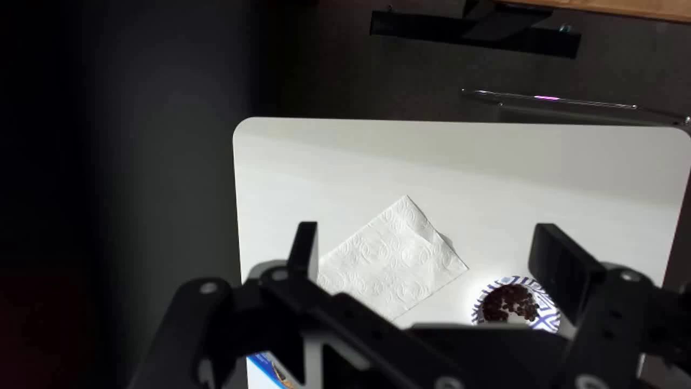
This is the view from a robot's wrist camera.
**Question:** What's the camera's distance to pixel (634, 182)? Use centimeters. No need to be exact.
**Answer:** 65

**Question:** Which of pixel (458, 342) and pixel (516, 180) is the camera farther from?
**Answer:** pixel (516, 180)

**Question:** I need to know: is pixel (494, 243) over 50 cm from the camera? (Y/N)
**Answer:** Y

